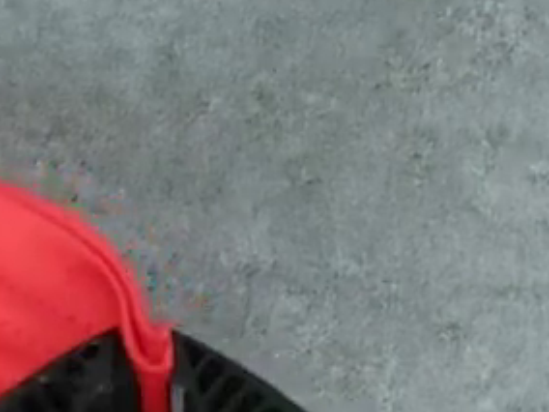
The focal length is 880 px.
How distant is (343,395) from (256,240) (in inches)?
2.41

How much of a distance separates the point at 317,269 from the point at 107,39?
97 millimetres

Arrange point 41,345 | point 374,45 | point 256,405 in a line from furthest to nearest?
point 374,45 > point 41,345 > point 256,405

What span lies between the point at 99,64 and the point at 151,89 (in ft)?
0.055

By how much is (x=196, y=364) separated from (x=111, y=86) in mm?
136

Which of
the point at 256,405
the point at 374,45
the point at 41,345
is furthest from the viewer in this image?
the point at 374,45

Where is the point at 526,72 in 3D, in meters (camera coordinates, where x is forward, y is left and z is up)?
(0.318, -0.088, 0.046)

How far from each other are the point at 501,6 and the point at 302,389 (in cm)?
14.8

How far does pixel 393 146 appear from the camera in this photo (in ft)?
0.958

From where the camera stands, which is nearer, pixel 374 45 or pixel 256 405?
pixel 256 405

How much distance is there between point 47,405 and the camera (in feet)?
0.373

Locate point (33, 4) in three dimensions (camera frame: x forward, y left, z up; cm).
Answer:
(23.8, 6.6, 5.5)

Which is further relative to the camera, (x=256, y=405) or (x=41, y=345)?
(x=41, y=345)

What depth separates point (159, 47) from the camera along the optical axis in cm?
25.4

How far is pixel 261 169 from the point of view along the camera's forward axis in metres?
0.269

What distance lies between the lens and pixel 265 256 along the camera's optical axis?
272mm

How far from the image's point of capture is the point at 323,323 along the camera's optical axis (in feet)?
0.932

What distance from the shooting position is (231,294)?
0.268 metres

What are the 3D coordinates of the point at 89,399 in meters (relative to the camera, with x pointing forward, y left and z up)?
(0.116, 0.025, -0.026)

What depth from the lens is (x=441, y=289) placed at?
0.303m

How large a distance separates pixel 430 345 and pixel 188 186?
10.5cm

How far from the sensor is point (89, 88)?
9.63 inches

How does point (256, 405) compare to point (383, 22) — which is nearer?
point (256, 405)
